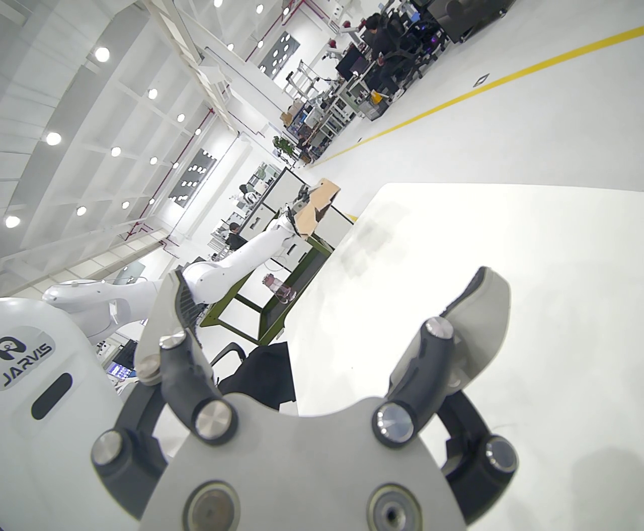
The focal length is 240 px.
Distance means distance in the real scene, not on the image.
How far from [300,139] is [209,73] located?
7.933 feet

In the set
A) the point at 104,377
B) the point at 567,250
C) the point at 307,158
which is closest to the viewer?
the point at 567,250

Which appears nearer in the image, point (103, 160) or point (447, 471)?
point (447, 471)

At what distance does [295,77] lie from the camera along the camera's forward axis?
627.8 cm

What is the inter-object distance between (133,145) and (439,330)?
6.921 metres

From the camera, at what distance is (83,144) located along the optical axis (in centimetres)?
400.9

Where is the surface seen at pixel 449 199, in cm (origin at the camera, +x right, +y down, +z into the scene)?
(28.0, -11.3, 49.7)

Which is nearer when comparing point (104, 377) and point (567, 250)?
point (567, 250)

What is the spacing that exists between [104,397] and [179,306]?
1.358 feet

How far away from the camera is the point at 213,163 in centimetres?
650.5

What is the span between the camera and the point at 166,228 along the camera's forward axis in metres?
6.206

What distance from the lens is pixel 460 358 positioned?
75 millimetres

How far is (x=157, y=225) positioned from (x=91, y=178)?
1.854 meters

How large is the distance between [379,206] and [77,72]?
5.638 metres

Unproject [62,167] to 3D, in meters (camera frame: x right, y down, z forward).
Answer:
(-4.439, -1.488, 3.855)

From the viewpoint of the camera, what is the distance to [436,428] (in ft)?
0.913

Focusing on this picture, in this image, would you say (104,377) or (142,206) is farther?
(142,206)

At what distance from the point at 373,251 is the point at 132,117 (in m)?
6.342

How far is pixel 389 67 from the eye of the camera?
12.039 ft

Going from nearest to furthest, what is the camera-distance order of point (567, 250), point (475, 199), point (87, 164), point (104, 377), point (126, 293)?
point (567, 250), point (104, 377), point (475, 199), point (126, 293), point (87, 164)

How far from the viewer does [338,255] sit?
2.609ft

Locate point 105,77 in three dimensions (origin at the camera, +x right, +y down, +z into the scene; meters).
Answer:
(-3.657, -3.045, 3.808)

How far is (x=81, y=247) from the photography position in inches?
189.81
